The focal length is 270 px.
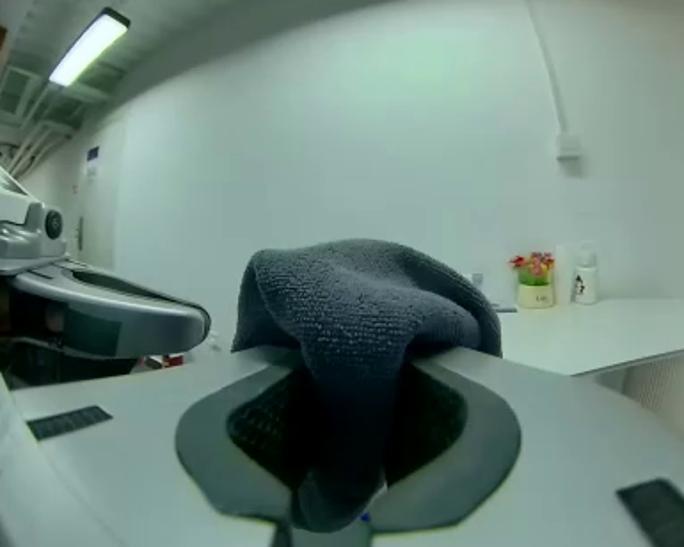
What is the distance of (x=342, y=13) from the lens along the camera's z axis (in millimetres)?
977

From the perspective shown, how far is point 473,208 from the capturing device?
3.116 ft

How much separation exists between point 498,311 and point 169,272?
1.803 meters

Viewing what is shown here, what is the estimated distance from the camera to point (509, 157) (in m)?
0.866

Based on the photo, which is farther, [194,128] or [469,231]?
[194,128]

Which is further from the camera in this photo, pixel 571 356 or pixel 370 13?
pixel 370 13

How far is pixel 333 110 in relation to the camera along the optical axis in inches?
42.54

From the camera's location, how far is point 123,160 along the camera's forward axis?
1.732 meters

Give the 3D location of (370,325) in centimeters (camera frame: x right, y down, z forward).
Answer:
(0.8, 1.5, 7.5)

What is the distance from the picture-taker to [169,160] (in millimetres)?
1508

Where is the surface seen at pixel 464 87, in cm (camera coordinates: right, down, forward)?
(51.9, -75.5, 87.1)

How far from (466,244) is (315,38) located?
4.212 ft

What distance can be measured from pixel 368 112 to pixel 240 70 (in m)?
0.894

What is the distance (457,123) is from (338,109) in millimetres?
546

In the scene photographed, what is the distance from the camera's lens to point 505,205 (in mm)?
904

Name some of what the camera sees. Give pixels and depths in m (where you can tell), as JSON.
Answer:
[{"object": "tabletop", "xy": [644, 329]}, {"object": "cloth", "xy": [347, 306], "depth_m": 0.077}]

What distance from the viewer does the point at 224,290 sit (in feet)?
4.720

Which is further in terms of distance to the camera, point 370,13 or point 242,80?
point 242,80
